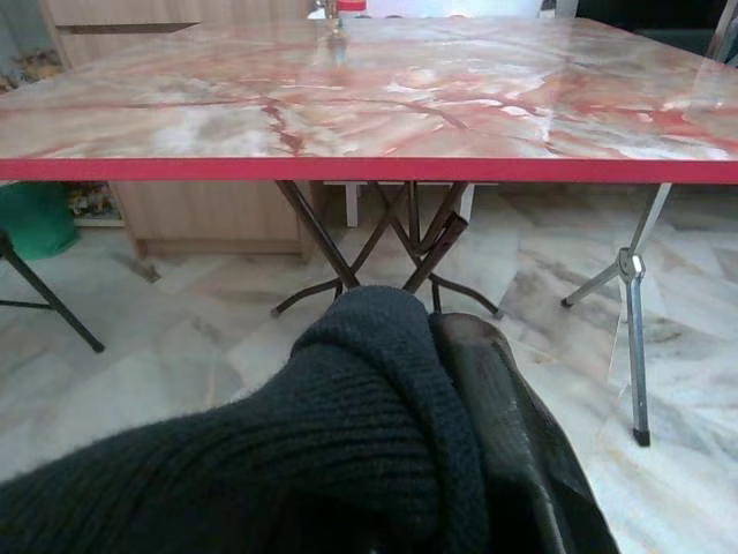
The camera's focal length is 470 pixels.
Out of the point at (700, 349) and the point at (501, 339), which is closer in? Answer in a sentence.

Of the point at (700, 349) and the point at (501, 339), the one in front from the camera's view is the point at (501, 339).

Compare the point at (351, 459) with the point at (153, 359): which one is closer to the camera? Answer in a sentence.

Between the point at (351, 459) and the point at (153, 359), the one that comes first in depth is the point at (351, 459).

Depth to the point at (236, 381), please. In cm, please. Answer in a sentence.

The point at (236, 381) appears at a camera distance of 114.7 cm.

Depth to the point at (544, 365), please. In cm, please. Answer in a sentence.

The distance from the camera to the point at (544, 365) comes out to 117.3 cm.

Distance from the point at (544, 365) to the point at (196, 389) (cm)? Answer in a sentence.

The point at (196, 389) and the point at (544, 365) are 85.6 cm apart.

